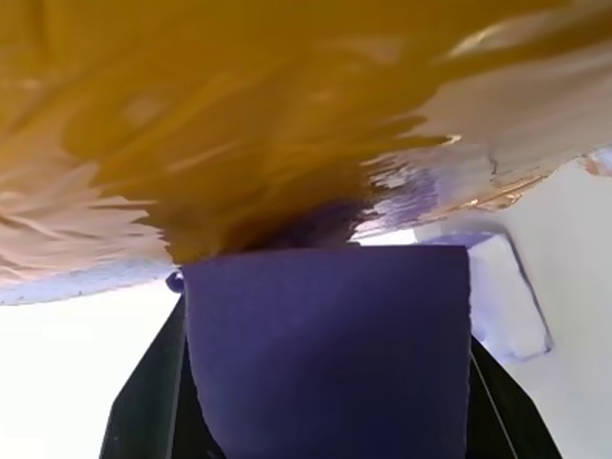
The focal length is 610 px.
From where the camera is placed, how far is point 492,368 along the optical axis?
0.074m

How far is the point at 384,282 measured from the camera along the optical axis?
0.061m

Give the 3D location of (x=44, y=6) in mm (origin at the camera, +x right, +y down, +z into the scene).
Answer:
(-16, -14, 36)

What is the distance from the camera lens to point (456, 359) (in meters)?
0.064

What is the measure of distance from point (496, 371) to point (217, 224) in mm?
37

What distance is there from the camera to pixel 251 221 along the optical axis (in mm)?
71

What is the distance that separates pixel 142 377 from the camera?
0.222ft

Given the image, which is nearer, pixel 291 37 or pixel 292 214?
pixel 291 37

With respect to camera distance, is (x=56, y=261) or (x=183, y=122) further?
(x=56, y=261)

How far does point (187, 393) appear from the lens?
0.066 m

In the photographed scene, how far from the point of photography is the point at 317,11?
0.043 meters

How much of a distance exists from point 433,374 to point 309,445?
14 mm

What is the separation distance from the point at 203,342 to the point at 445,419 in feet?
0.086

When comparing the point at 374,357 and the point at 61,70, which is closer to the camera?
the point at 61,70

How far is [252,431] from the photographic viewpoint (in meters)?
0.062

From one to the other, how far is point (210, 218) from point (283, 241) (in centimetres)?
1.4

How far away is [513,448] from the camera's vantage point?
6.6 centimetres

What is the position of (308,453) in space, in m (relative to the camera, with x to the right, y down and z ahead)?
(0.000, 0.023, 0.062)

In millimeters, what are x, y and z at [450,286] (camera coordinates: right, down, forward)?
(14, 6, 63)
